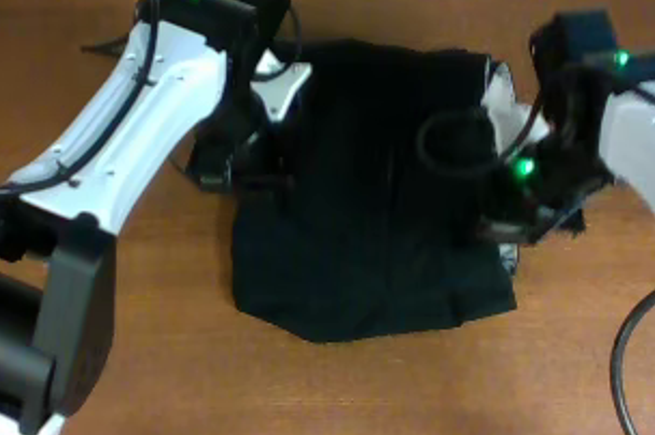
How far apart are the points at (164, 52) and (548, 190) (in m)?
0.32
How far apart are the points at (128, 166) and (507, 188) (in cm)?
35.6
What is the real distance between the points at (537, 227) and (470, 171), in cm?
6.9
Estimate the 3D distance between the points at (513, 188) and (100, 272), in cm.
39.6
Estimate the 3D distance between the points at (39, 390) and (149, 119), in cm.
16.7
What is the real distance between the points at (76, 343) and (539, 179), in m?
0.40
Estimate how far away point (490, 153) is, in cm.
80.6
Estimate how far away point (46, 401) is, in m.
0.54
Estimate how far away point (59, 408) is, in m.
0.54
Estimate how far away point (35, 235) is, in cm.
54.3
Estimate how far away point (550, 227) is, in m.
0.80
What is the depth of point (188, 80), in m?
0.61
